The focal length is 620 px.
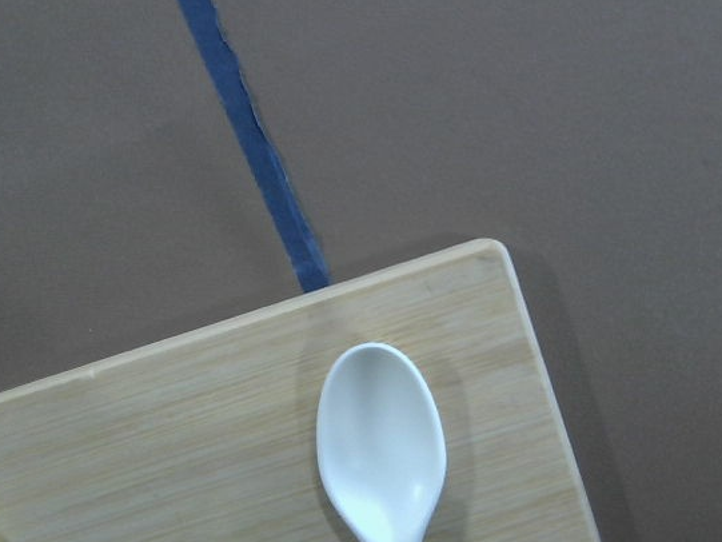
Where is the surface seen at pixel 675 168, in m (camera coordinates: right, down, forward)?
(0.094, -0.031, 0.187)

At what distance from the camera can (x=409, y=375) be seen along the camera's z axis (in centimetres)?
16.7

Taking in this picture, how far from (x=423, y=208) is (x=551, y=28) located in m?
0.066

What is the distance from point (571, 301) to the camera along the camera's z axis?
0.188 metres

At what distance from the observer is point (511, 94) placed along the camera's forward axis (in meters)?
0.186

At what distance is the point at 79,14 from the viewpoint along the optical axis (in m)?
0.184

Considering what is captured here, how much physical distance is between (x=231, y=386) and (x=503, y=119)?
111mm

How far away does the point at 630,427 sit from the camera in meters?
0.190

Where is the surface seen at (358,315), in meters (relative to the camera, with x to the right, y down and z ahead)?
(-0.001, 0.012, 0.173)

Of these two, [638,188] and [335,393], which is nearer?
[335,393]

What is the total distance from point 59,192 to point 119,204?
0.019 meters

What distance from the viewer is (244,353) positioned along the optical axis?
0.570ft

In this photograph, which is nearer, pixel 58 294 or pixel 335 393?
pixel 335 393

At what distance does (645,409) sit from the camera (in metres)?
0.189

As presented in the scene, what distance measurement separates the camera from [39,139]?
18.6 centimetres

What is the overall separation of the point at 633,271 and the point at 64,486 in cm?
17.6

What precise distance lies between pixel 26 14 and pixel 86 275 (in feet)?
0.268

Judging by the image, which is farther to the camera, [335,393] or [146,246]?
[146,246]

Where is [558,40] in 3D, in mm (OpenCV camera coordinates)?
(59, -69, 185)

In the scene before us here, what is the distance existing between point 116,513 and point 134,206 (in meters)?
0.089

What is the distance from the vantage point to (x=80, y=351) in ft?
0.617
